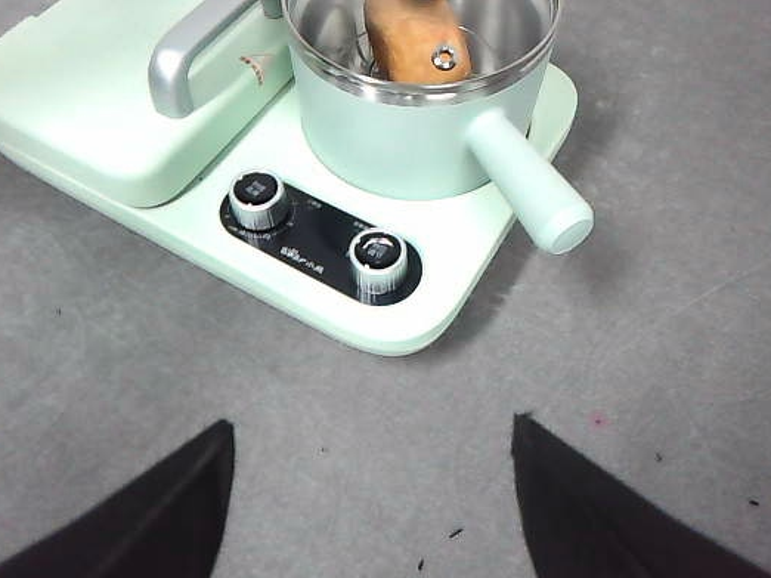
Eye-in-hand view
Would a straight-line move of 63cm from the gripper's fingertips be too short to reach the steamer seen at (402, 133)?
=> No.
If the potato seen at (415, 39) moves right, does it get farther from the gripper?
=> Yes.
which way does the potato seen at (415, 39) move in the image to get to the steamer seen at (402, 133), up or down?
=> Down.
